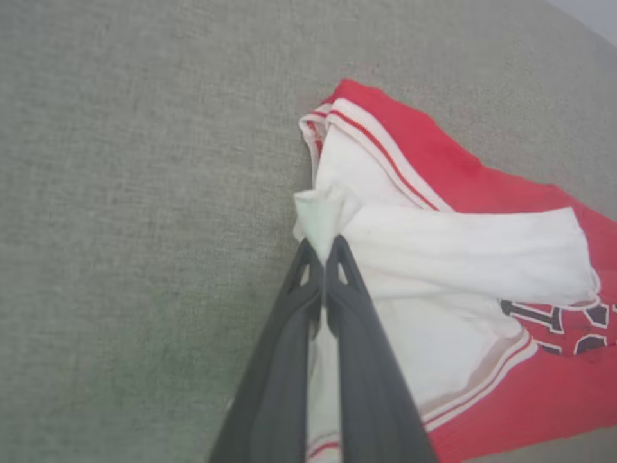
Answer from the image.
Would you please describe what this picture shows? A dark two-fingered gripper is pinching a piece of a crumpled red and white garment that lies on a grey fabric-like surface.
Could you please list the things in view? Gripper, red and white garment, grey surface
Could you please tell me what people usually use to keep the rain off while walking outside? An umbrella or a raincoat
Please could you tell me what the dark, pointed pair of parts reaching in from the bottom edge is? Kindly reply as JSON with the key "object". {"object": "gripper fingers"}
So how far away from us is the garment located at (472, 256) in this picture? 17.3 centimeters
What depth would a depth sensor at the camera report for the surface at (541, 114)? 23.7 centimeters
